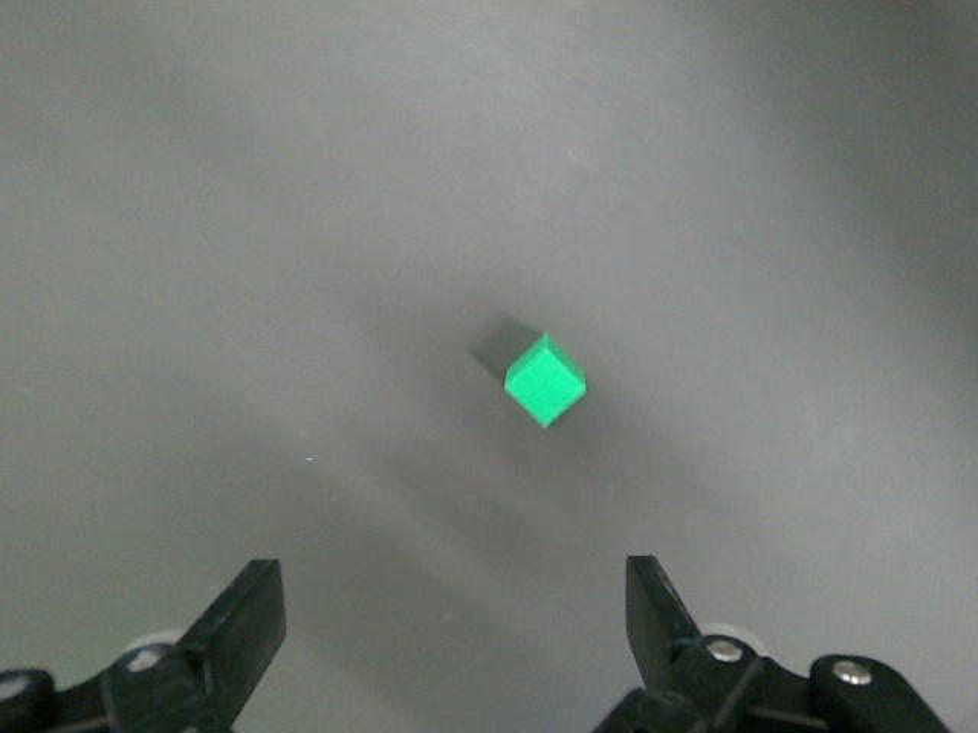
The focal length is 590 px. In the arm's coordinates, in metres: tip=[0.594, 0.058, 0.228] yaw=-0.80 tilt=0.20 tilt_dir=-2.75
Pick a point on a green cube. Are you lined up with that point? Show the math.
Green cube: at (544, 381)
Spot straight below the gripper: (504, 372)
Gap right in the picture: about 0.025 m
Gap up in the picture: about 0.005 m
Picture right, in the arm's axes = (cos(yaw), sin(yaw)) = (cos(-0.80), sin(-0.80)) = (0.697, -0.717)
Picture up, in the arm's axes = (-sin(yaw), cos(yaw)) = (0.717, 0.697)
Move = gap right * picture right + gap up * picture up = 0.025 * (0.697, -0.717) + 0.005 * (0.717, 0.697) = (0.021, -0.014) m
Target = tip + move = (0.594, 0.058) + (0.021, -0.014) = (0.615, 0.044) m
Distance to move = sqrt(0.021^2 + (-0.014)^2) = 0.025 m
Lined up (within 0.02 m)? 0.025 >= 0.02, so no
